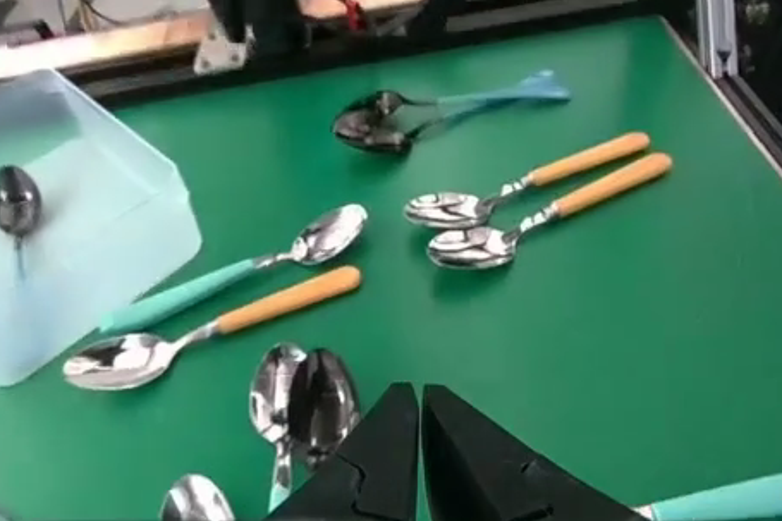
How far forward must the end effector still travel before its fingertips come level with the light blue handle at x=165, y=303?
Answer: 0.253 m
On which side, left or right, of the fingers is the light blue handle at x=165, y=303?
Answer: left
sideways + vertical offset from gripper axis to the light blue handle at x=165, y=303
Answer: left 0.146 m / down 0.067 m
